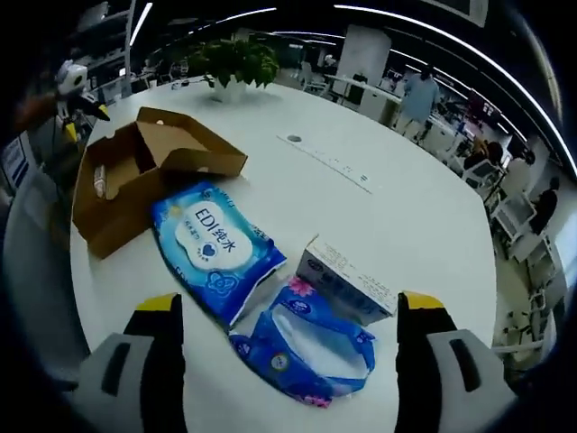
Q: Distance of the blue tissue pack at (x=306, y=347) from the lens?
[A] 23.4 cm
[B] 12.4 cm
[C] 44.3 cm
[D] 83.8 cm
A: [B] 12.4 cm
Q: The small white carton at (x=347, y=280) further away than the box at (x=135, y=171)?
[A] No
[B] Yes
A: [A] No
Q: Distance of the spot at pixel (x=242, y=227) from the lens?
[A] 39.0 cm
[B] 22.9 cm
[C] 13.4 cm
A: [B] 22.9 cm
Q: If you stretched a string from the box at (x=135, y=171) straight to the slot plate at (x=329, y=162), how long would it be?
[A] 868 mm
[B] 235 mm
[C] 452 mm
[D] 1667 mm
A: [C] 452 mm
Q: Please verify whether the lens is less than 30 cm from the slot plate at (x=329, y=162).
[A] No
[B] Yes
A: [A] No
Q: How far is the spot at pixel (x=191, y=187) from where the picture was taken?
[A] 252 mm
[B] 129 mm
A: [A] 252 mm
